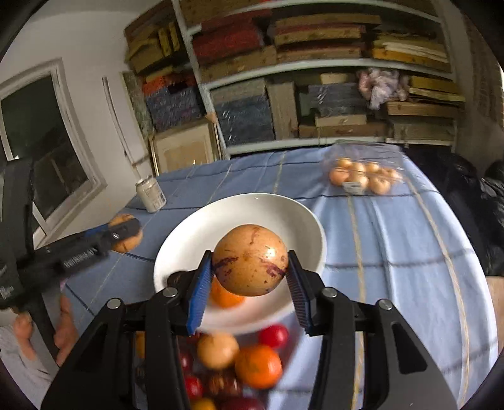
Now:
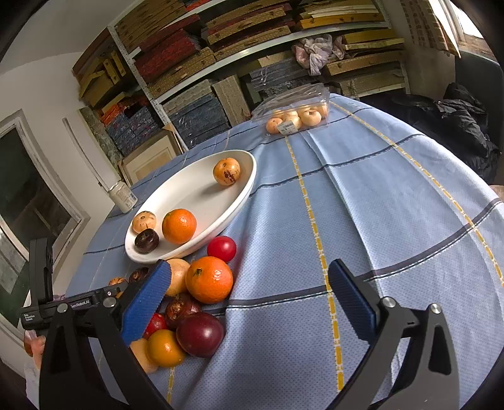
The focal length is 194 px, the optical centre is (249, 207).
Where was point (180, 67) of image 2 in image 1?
[239, 59]
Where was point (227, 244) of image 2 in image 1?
[280, 333]
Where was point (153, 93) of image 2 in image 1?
[204, 77]
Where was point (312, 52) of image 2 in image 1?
[376, 85]
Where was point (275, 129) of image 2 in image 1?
[339, 183]
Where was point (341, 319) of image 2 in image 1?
out of view
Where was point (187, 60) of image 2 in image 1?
[248, 54]
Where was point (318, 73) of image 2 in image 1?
[377, 108]
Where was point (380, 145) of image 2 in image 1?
[435, 251]
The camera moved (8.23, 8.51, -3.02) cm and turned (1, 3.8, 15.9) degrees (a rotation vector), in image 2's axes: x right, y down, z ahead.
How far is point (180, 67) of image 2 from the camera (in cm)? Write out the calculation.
In image 1: (239, 59)
Lens distortion: too large to triangulate
Depth by eye ≈ 99.7 cm
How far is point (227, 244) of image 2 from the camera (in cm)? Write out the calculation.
In image 1: (280, 333)
Lens distortion: too large to triangulate
Depth by eye ≈ 19.8 cm
